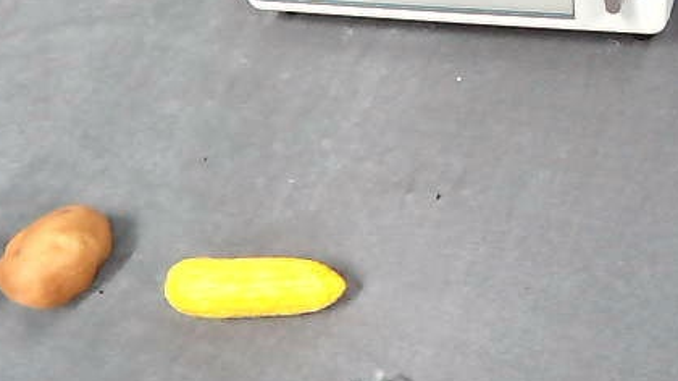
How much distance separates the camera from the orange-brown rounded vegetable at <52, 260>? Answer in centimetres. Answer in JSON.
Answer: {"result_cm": 55.0}
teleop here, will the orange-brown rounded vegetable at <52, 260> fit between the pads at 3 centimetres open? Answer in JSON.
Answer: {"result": false}
